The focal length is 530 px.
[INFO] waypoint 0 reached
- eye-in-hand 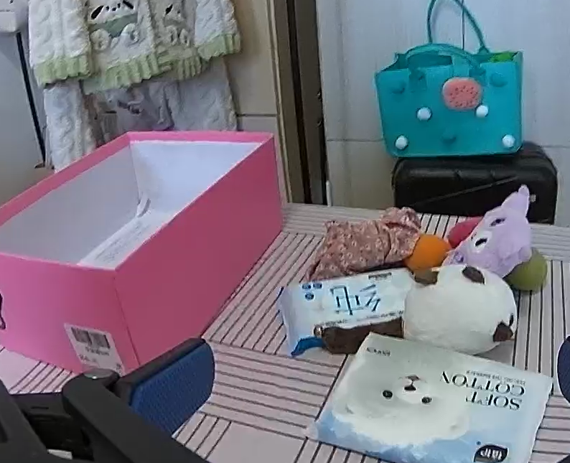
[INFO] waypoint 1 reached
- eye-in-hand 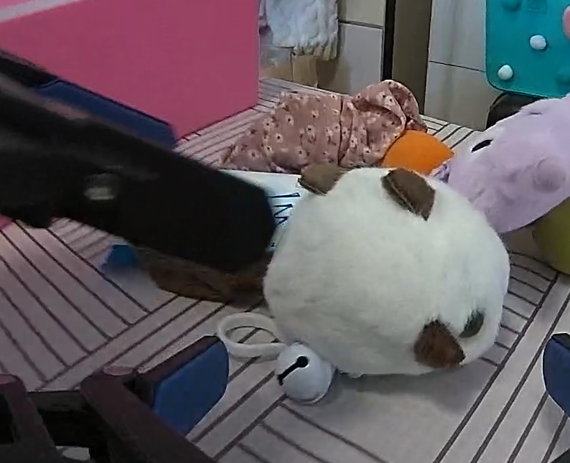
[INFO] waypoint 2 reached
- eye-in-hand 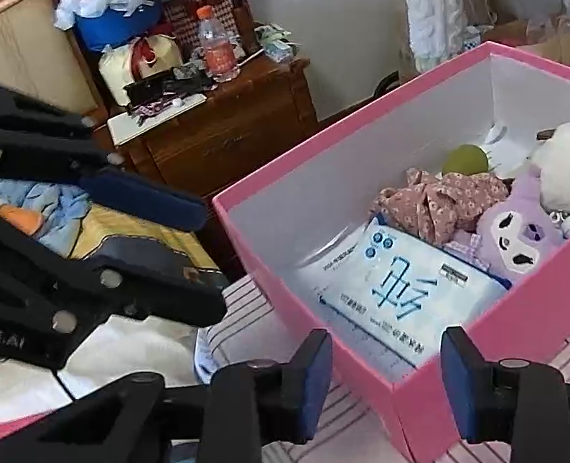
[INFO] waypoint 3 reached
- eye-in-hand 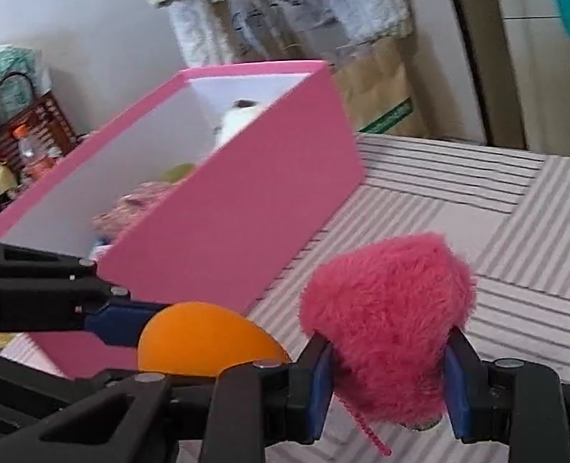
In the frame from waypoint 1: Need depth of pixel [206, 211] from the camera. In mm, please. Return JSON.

{"value_mm": 110}

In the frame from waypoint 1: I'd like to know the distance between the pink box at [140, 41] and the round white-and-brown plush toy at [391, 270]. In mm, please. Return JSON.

{"value_mm": 244}

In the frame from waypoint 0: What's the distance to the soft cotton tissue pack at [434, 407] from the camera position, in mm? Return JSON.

{"value_mm": 319}

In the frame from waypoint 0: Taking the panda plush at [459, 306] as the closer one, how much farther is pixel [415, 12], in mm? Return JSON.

{"value_mm": 799}

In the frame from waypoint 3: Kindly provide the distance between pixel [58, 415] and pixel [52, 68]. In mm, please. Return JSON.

{"value_mm": 1581}

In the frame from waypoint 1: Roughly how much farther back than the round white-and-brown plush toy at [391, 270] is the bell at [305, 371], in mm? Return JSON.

{"value_mm": 23}

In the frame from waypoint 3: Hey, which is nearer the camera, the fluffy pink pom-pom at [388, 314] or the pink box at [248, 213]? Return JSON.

{"value": "fluffy pink pom-pom"}

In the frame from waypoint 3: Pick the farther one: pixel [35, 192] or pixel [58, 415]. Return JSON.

{"value": "pixel [35, 192]"}

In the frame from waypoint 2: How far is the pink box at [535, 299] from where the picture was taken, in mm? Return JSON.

{"value_mm": 264}

